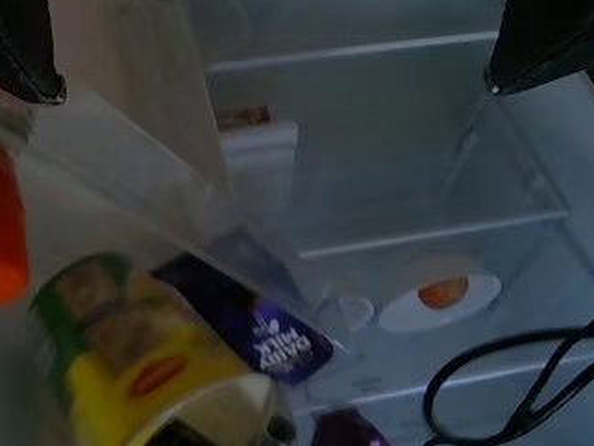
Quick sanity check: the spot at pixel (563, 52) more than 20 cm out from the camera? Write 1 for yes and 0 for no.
0
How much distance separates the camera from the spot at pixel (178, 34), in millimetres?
647 mm.
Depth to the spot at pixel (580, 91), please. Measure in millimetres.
804 mm.
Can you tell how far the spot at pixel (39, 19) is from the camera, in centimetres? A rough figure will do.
9 cm.
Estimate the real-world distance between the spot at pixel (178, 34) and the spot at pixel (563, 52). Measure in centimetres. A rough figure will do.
59 cm.
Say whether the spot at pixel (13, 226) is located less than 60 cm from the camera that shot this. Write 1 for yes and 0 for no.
1
